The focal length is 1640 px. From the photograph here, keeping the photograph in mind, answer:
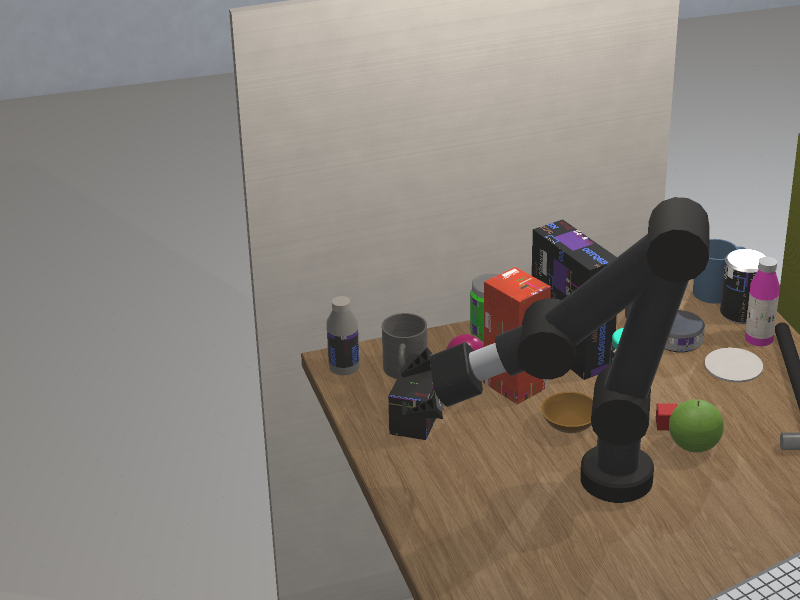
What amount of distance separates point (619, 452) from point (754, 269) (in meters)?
0.53

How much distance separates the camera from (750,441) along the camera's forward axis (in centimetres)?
254.0

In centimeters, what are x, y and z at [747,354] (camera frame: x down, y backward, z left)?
(9.1, -273.2, -57.8)

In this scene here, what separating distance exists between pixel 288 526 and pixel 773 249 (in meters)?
2.04

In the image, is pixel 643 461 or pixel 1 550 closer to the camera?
pixel 643 461

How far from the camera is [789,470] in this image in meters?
2.48

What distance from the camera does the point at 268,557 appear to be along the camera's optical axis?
370.5 cm

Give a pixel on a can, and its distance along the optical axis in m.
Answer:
(686, 333), 2.733 m

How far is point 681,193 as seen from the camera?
5089 millimetres

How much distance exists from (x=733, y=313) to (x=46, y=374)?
2.15 meters

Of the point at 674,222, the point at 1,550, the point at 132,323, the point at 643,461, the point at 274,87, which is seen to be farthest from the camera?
the point at 132,323

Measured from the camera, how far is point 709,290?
2.86 meters

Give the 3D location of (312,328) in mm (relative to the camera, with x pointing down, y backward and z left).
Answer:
(54, -3136, 167)

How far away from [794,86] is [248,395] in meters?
2.51

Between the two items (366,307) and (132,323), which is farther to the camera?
(132,323)

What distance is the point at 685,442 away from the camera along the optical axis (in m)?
2.49

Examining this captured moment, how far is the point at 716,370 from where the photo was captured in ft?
8.84

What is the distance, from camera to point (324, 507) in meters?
3.37
